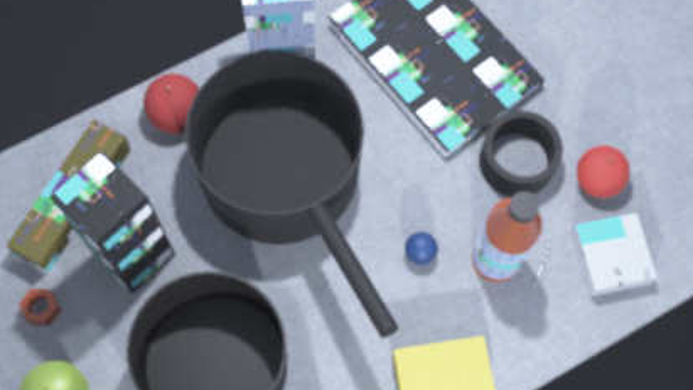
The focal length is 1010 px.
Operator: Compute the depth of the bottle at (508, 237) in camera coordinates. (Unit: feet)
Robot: 3.5 ft
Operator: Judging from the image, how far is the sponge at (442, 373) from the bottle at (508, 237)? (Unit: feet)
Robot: 0.6 ft
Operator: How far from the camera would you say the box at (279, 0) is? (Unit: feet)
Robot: 3.5 ft
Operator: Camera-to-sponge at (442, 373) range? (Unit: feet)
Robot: 3.7 ft
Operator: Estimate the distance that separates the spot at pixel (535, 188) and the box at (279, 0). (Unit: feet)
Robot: 1.2 ft
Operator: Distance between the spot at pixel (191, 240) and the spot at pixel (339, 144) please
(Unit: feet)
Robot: 0.7 ft
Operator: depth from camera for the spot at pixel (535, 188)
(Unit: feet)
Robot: 4.0 ft
